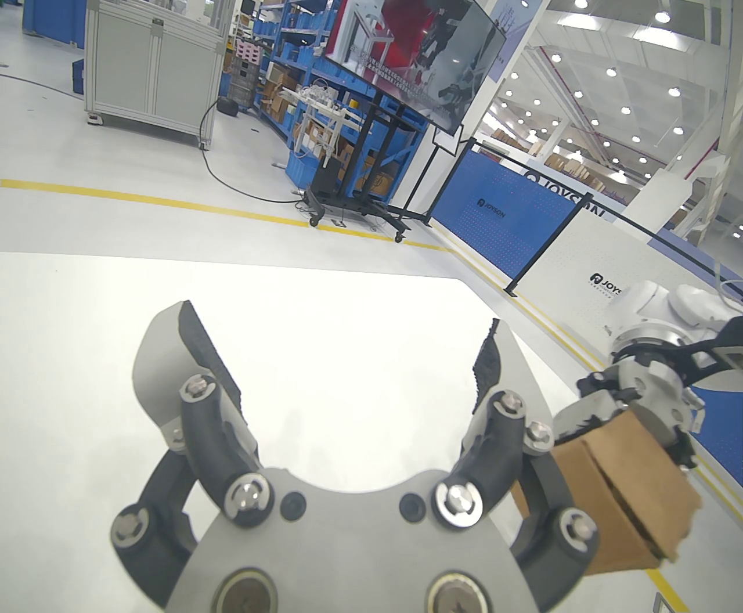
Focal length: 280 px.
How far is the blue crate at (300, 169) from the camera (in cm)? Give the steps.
True size ≈ 34.7 cm
Edges: (297, 186), (305, 154)
Size in the image = √((305 − 297)² + (186 − 154)²) = 33 px
Distance from the camera = focal length × true size / size in the image = 280 × 34.7 / 33 = 294.4 cm
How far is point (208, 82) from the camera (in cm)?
234.7
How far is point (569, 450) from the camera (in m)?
0.175
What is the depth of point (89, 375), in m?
0.231
